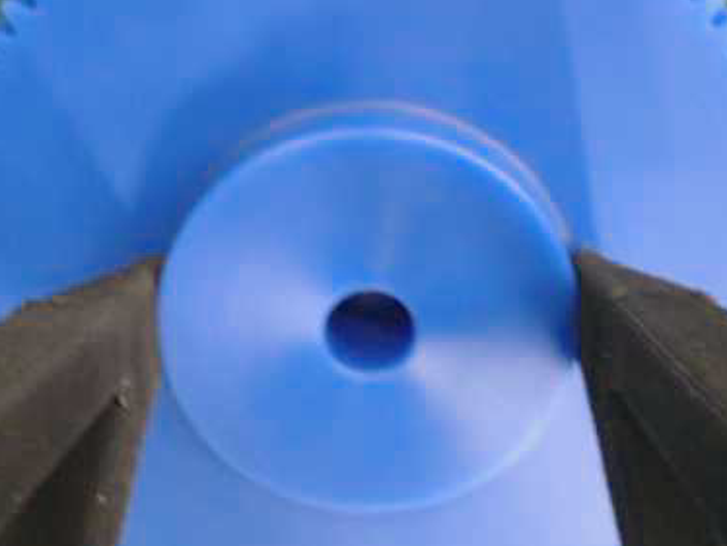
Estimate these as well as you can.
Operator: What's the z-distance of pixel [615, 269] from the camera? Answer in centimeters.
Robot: approx. 15.1 centimeters
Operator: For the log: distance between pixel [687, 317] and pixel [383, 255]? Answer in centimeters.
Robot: approx. 3.9 centimeters
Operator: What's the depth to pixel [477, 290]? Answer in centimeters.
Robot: approx. 14.9 centimeters
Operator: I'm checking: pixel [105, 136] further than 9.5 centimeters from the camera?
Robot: yes
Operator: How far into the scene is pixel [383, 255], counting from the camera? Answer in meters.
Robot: approx. 0.150 meters
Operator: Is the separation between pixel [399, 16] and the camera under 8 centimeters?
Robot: no
